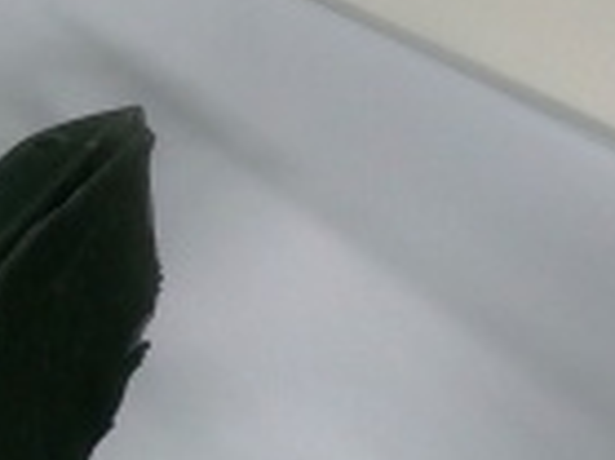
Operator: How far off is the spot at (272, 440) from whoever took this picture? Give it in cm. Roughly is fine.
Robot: About 31 cm from the camera.
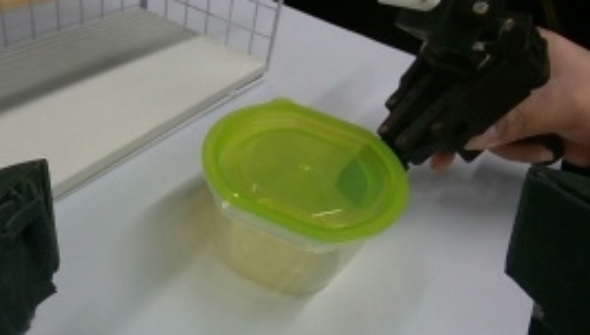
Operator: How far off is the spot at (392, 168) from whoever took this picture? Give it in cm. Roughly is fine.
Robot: About 26 cm from the camera.
